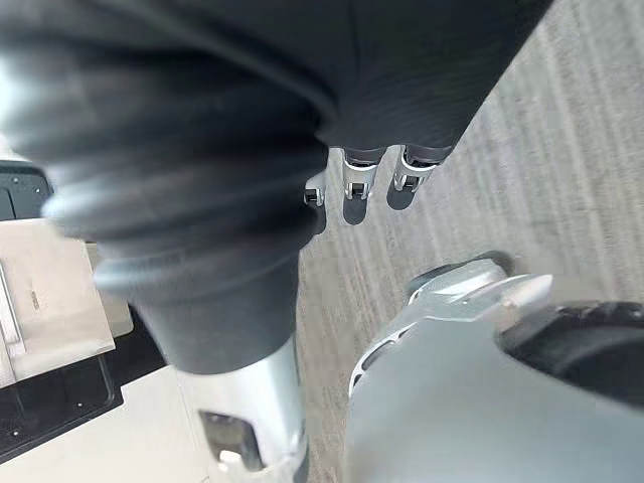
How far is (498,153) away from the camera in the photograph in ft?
1.546

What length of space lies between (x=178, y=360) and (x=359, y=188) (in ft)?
0.491

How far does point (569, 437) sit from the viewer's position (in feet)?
0.246

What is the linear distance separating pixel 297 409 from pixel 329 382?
0.803 metres

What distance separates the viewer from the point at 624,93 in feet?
1.223

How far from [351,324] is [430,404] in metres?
0.635

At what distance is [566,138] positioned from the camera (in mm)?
419

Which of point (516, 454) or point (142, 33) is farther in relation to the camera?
point (516, 454)

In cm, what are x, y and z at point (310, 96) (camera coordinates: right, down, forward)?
(-0.1, -2.9, 5.5)

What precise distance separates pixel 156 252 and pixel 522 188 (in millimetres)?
545

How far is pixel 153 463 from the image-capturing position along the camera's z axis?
0.852 metres

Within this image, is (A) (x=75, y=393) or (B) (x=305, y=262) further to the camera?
(B) (x=305, y=262)

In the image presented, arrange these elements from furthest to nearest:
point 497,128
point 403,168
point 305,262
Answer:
point 305,262 → point 497,128 → point 403,168

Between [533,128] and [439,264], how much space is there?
0.827ft

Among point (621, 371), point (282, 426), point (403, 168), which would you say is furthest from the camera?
point (403, 168)

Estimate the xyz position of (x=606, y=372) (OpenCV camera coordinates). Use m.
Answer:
(0.099, 0.040, 0.101)

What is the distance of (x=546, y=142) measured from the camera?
43.3 cm

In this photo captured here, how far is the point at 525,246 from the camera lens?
18.80 inches

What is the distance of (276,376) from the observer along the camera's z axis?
0.217 feet

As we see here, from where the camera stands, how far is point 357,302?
698mm

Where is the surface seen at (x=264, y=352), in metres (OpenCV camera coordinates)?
(-0.010, 0.020, 0.063)

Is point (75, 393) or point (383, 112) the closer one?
point (383, 112)

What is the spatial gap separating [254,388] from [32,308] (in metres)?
0.645
